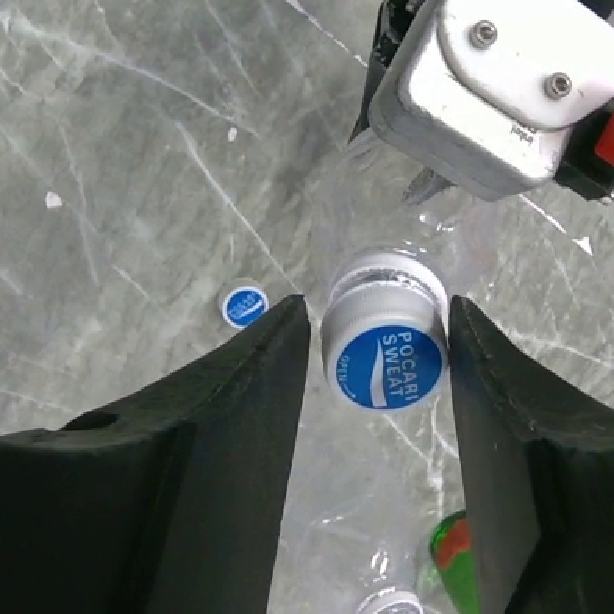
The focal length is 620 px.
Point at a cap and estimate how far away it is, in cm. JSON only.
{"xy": [383, 325], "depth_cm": 13.7}
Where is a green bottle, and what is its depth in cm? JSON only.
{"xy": [450, 544], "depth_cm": 50.8}
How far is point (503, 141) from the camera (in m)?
0.132
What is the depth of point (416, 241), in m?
0.166
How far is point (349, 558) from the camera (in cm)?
30.1
